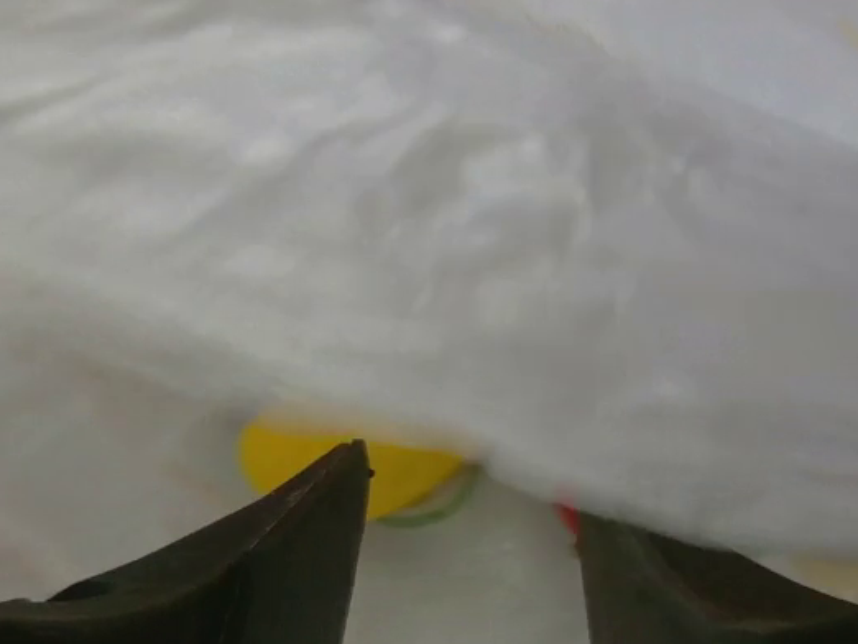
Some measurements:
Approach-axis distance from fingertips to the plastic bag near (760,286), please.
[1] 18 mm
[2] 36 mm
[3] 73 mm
3
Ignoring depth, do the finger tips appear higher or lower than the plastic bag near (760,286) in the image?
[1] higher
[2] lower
2
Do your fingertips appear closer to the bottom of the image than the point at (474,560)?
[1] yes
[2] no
2
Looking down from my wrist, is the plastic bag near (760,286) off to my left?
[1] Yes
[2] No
2
